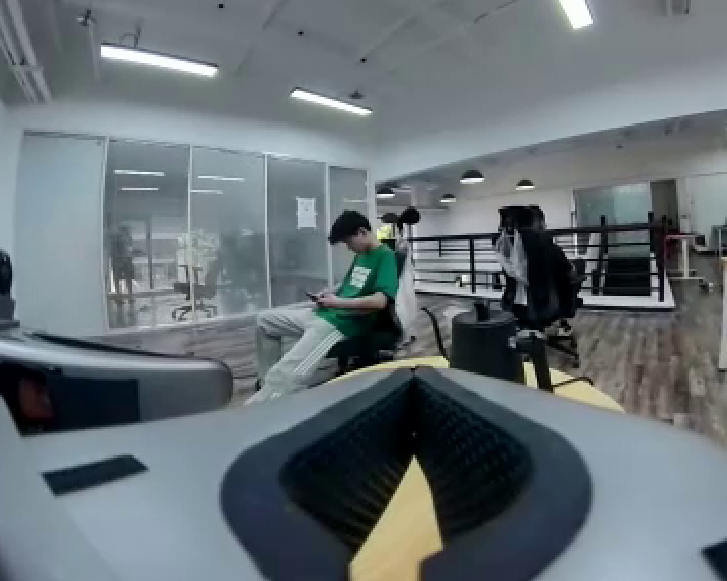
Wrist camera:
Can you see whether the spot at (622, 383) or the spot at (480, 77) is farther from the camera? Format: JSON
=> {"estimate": "spot at (480, 77)"}
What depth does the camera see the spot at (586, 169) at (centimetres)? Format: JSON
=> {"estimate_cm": 462}
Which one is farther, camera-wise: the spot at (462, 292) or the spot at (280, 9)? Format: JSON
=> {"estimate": "spot at (462, 292)"}
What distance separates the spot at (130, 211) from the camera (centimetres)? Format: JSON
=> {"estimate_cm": 364}
